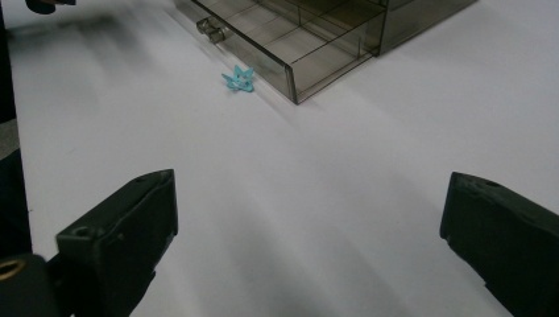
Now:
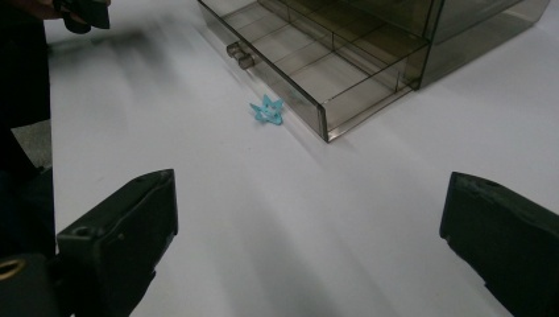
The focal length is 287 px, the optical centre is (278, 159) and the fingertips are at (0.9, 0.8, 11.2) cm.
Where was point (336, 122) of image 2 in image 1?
[304, 86]
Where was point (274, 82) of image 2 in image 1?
[245, 54]
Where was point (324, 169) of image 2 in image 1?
[295, 127]
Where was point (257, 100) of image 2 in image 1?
[228, 71]
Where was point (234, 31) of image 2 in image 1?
[204, 7]
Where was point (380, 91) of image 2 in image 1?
[343, 58]
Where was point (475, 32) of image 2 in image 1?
[425, 5]
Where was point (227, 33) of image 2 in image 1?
[197, 12]
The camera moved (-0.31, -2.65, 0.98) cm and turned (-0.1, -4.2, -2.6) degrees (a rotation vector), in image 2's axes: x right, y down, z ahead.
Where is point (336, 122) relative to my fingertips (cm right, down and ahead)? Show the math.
Match in image 1: (304, 86)
Lens distortion: small
Without the rotation = (304, 86) rotated by (0.1, 4.2, 2.6) degrees = (329, 86)
Shift in y = 86 - 122 = -36 px
Pixels from centre = 86 - 159 = -73 px
Depth = (focal length · move down - pixels from centre · move ahead) / shift = (287 · (-2.65) - (-73) · 0.98) / (-36) = (-760.55 - (-71.54)) / (-36) = -689.01 / (-36) = 19.1 cm
Right of the camera = (x - centre x) · depth / focal length = (336 - 278) · 19.1 / 287 = 3.9 cm
Down from the camera = (y - centre y) · depth / focal length = (122 - 159) · 19.1 / 287 = -2.5 cm
Offset = (right, down, depth) - fingertips = (3.9, -2.5, 19.1) - (0.9, 0.8, 11.2) = (3.0, -3.3, 7.9) cm
If I closed now, would that point be between the fingertips? no
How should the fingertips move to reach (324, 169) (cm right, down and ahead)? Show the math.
Match in image 1: (295, 127)
Lens distortion: small
Without the rotation = (295, 127) rotated by (0.1, 4.2, 2.6) degrees = (318, 128)
Shift in y = 128 - 169 = -41 px
Pixels from centre = 128 - 159 = -31 px
Depth = (focal length · move down - pixels from centre · move ahead) / shift = (287 · (-2.65) - (-31) · 0.98) / (-41) = (-760.55 - (-30.38)) / (-41) = -730.17 / (-41) = 17.8 cm
Right of the camera = (x - centre x) · depth / focal length = (324 - 278) · 17.8 / 287 = 2.9 cm
Down from the camera = (y - centre y) · depth / focal length = (169 - 159) · 17.8 / 287 = 0.6 cm
Offset = (right, down, depth) - fingertips = (2.9, 0.6, 17.8) - (0.9, 0.8, 11.2) = (2.0, -0.2, 6.6) cm
If I closed now, would that point be between the fingertips? no
